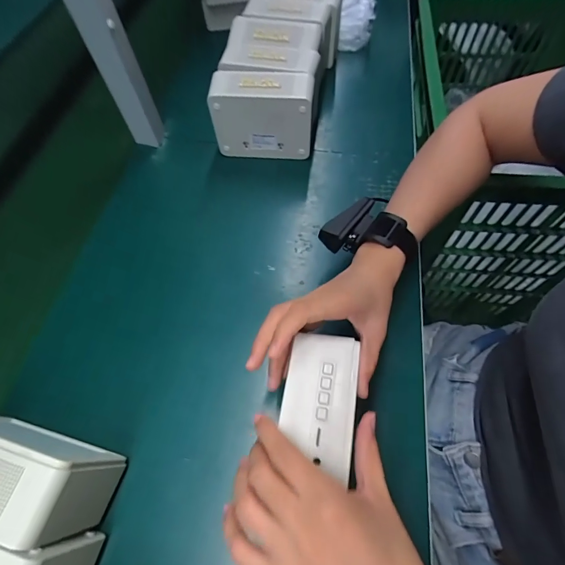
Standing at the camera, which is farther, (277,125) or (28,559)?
(277,125)

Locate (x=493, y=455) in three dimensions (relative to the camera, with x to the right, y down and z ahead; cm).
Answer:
(20.1, 16.4, 31.6)

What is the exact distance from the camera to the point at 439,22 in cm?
61.1

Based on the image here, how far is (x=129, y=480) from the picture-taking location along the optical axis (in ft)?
1.05

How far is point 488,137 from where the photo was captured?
34.5cm

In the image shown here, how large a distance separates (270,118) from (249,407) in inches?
14.55

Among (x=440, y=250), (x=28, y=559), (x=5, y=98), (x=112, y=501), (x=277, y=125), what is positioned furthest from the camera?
(x=5, y=98)

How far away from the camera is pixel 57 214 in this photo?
618 millimetres

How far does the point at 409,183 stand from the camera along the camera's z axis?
365 mm

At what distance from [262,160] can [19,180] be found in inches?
18.51

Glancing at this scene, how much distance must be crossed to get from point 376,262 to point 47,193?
24.30 inches

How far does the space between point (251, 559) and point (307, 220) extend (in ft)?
1.19

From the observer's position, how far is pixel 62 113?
0.59 metres

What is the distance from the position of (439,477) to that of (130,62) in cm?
62.9

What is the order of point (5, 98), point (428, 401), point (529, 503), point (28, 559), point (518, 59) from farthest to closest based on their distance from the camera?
point (518, 59) → point (5, 98) → point (428, 401) → point (529, 503) → point (28, 559)

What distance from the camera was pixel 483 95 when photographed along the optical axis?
1.119 feet

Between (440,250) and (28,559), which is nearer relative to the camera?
(28,559)

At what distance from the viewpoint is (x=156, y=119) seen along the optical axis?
51.8cm

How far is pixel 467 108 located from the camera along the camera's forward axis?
0.35 meters

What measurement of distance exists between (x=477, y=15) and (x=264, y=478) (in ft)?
2.65

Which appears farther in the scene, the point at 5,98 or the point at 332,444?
the point at 5,98

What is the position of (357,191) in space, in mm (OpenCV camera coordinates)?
(109, -131, 480)

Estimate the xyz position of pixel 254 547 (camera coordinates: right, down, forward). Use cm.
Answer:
(-1.7, 16.2, 20.3)
